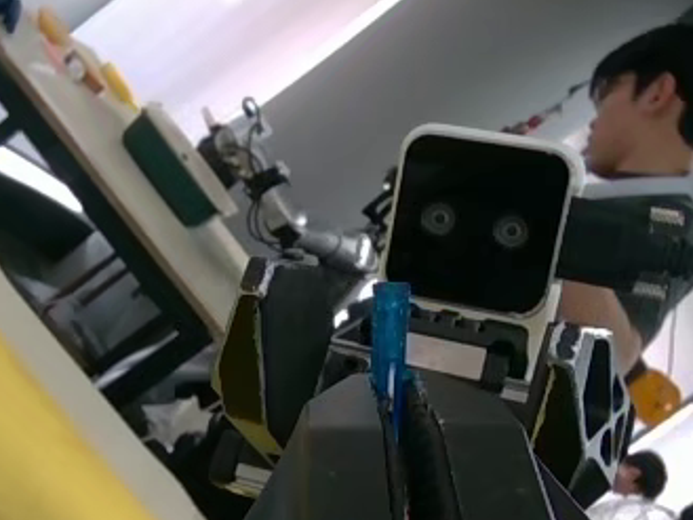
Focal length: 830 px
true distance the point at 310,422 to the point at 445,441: 0.013 metres
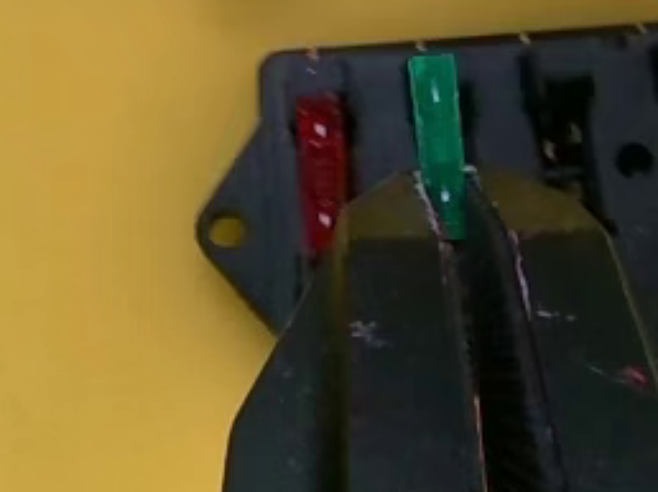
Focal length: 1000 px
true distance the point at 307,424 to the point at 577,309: 0.020 metres
